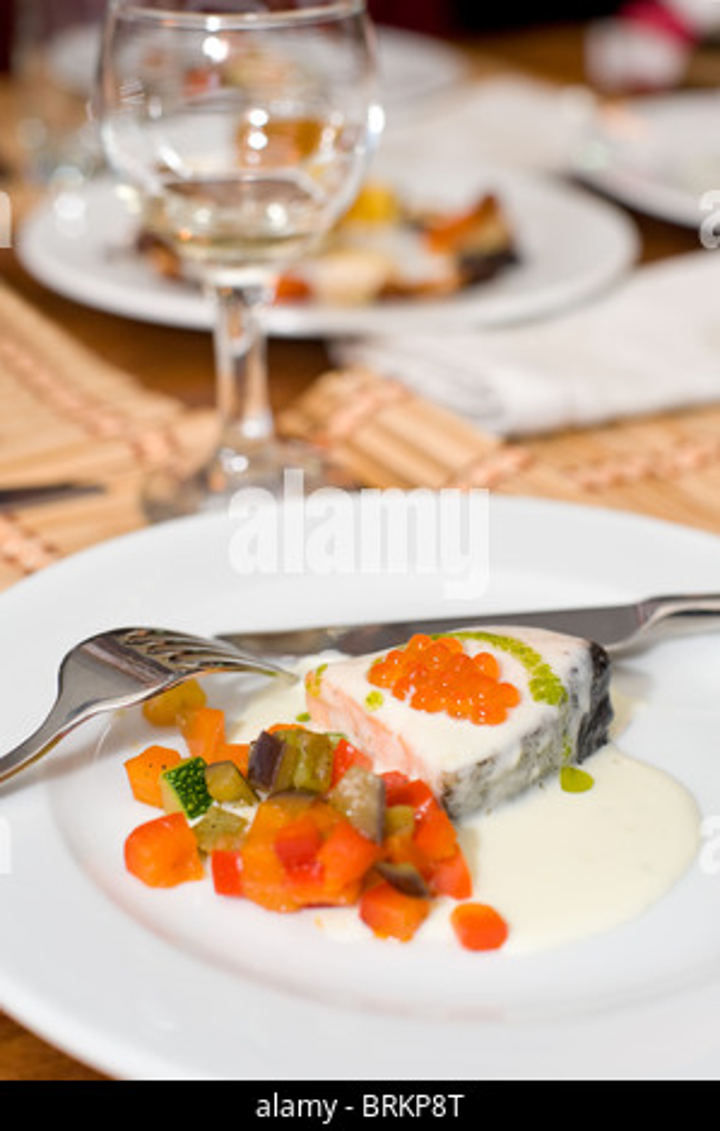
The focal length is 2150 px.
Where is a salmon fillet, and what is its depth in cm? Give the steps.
Pixel: (468, 744)
Edge pixels: (314, 723), (610, 706)
Apparent size = √((610 − 314)² + (723 − 706)²) = 296 px
Real size ≈ 8.2 cm
Depth = focal length × real size ÷ apparent size = 2150 × 8.2 ÷ 296 = 59.6 cm
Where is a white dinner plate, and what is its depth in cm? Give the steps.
Pixel: (523, 292)
Edge pixels: (27, 268), (634, 253)
Apparent size = √((634 − 27)² + (268 − 253)²) = 607 px
Real size ≈ 28.1 cm
Depth = focal length × real size ÷ apparent size = 2150 × 28.1 ÷ 607 = 99.5 cm
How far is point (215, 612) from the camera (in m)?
0.67
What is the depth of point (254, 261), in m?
0.76
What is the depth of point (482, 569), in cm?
69.8
